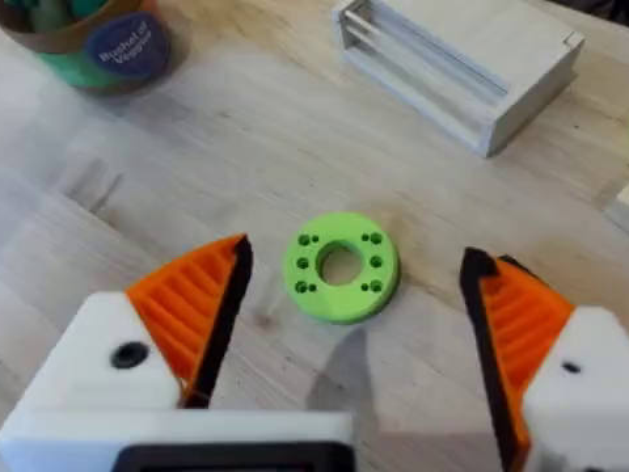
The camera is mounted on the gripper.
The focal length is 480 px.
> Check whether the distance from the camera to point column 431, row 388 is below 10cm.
Nope.
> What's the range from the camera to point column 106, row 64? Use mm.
I'd estimate 450mm.
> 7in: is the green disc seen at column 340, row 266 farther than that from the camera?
Yep.
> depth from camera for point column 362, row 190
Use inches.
About 16.1in from the camera.
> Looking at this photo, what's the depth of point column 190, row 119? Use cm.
Its depth is about 47.5cm.
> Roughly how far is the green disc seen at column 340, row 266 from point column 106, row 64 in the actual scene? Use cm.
It's about 28.6cm.
